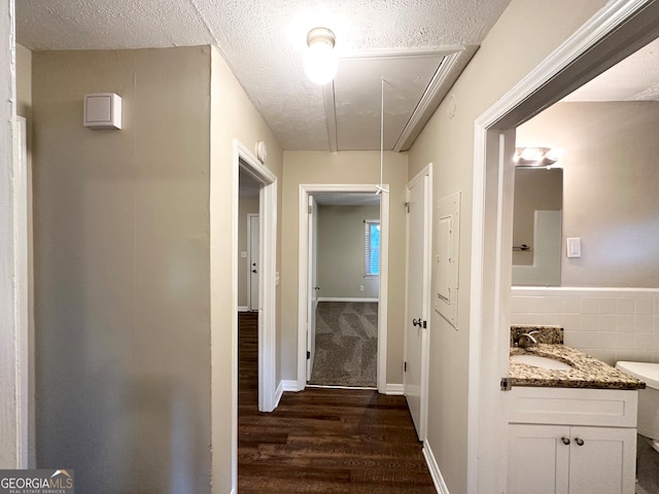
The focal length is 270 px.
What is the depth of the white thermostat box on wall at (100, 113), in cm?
121.6
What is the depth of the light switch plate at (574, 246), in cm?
175.9
